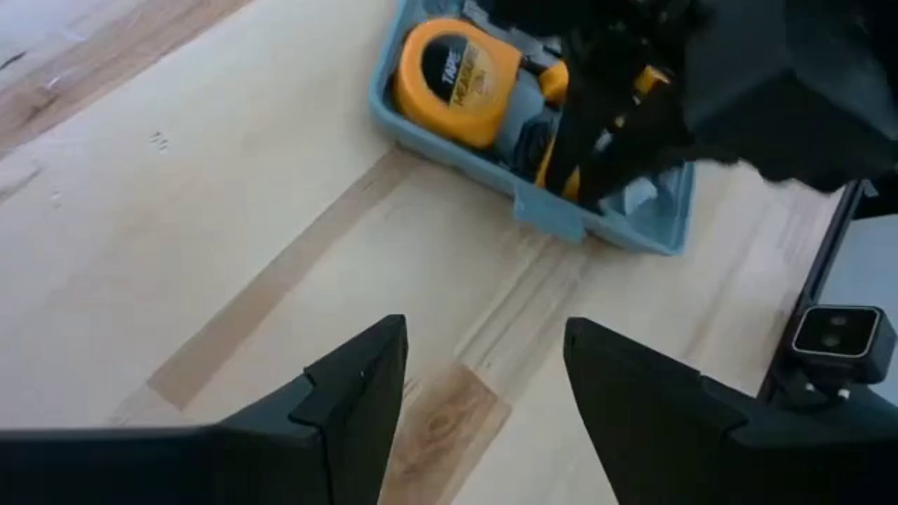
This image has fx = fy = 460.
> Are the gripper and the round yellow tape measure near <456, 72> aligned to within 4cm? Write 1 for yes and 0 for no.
0
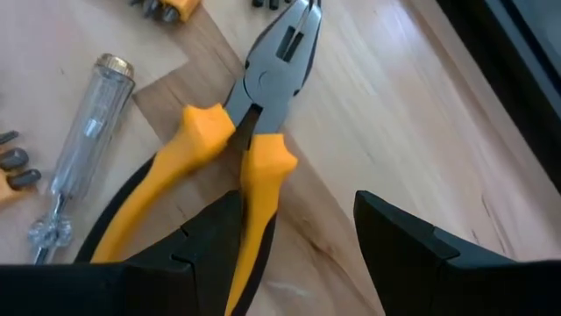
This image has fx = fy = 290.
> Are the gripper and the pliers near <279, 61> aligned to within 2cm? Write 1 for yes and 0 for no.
0
